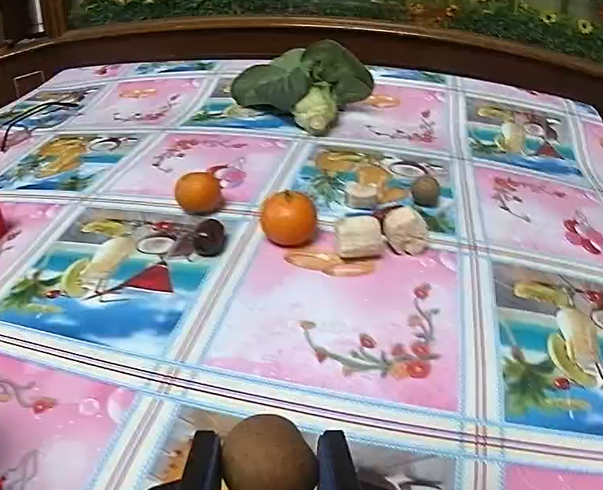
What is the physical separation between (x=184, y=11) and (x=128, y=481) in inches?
55.21

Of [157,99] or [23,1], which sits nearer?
[157,99]

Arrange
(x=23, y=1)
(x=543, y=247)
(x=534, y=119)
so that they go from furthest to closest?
1. (x=23, y=1)
2. (x=534, y=119)
3. (x=543, y=247)

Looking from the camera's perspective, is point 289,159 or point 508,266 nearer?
point 508,266

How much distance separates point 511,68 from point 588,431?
1189 millimetres

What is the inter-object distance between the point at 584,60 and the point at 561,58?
87 millimetres

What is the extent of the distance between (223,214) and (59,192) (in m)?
0.15

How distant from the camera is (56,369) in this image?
218 millimetres

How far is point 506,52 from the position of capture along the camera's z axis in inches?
44.59

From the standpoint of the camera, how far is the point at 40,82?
139.8 cm

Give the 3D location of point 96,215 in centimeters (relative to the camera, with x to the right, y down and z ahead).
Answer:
(-15.0, -2.6, 34.0)

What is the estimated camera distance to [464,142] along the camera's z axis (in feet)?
1.54

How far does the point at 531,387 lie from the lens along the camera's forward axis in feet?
0.71

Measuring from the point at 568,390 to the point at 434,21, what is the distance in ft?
4.01

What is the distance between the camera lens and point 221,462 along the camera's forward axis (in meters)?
0.10

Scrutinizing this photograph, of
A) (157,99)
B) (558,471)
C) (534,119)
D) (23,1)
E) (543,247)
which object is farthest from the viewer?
(23,1)

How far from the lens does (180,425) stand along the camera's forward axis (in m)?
0.20

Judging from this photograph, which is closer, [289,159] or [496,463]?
[496,463]

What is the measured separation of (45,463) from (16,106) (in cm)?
57.7

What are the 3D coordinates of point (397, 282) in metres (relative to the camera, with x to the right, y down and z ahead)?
(0.056, 0.021, 0.280)

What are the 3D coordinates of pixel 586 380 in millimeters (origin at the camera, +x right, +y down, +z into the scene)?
(152, 65, 219)

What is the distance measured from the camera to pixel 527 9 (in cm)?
115.1

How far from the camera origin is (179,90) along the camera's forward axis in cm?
57.5
